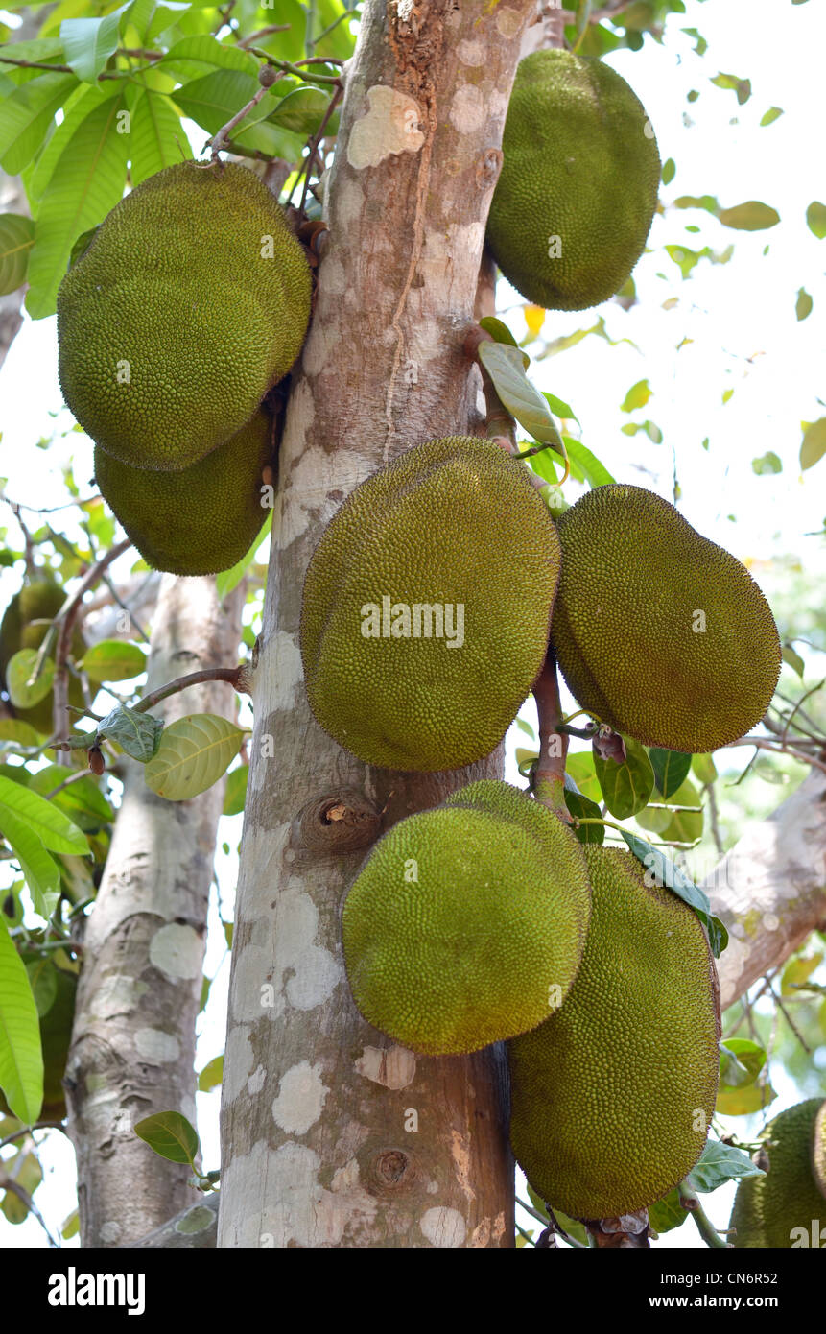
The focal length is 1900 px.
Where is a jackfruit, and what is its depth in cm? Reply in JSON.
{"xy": [621, 1056], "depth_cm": 195.8}
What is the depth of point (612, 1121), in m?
1.944
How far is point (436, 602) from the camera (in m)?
1.992
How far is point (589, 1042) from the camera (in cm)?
196.3
